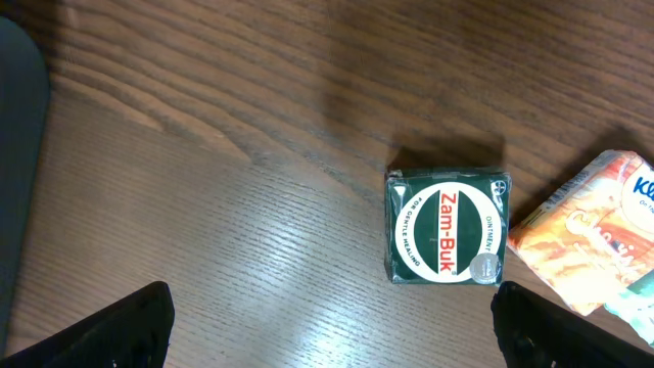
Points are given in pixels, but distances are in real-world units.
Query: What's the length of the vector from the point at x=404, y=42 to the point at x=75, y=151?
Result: 22.1 centimeters
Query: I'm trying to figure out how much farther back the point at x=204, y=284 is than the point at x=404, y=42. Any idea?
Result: 4.3 centimeters
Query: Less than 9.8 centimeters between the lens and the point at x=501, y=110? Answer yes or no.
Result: no
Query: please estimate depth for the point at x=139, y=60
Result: 20.2 centimeters
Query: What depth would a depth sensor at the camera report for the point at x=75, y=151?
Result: 21.8 centimeters
